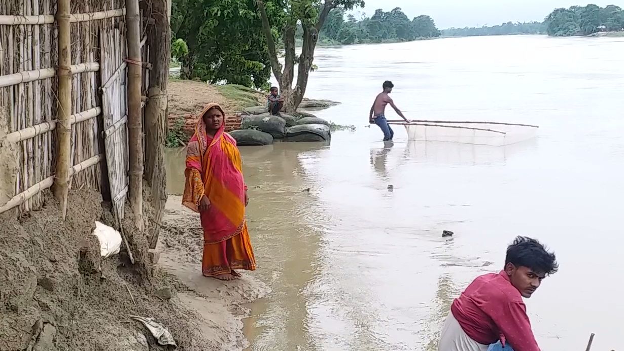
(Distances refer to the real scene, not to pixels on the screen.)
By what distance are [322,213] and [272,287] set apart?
8.93 feet

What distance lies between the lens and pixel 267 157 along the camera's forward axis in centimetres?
1287

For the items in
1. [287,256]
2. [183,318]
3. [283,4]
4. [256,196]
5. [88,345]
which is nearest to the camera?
[88,345]

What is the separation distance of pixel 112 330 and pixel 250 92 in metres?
17.6

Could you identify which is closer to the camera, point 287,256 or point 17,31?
point 17,31

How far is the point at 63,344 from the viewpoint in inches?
132

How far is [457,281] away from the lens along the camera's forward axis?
6384 millimetres

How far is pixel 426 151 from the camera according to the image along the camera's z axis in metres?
13.8

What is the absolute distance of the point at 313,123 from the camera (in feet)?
49.7

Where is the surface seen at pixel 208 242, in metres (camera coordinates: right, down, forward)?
(-0.81, 0.53, 5.60)

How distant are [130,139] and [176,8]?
1763 cm

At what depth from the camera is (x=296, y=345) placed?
5.00 metres

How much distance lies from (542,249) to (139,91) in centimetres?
302

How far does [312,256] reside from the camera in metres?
6.99

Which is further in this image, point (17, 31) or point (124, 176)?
point (124, 176)

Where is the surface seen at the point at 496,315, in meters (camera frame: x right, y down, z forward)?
(0.77, 0.59, 2.98)

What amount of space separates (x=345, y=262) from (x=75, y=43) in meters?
3.56

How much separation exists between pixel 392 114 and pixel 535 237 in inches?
494

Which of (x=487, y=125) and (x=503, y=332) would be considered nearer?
(x=503, y=332)

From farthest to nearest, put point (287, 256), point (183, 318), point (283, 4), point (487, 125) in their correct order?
1. point (283, 4)
2. point (487, 125)
3. point (287, 256)
4. point (183, 318)

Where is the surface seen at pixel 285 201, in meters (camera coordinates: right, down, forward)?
(-0.34, 0.34, 9.29)

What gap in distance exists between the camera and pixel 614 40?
74.6m

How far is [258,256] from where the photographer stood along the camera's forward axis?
6878mm
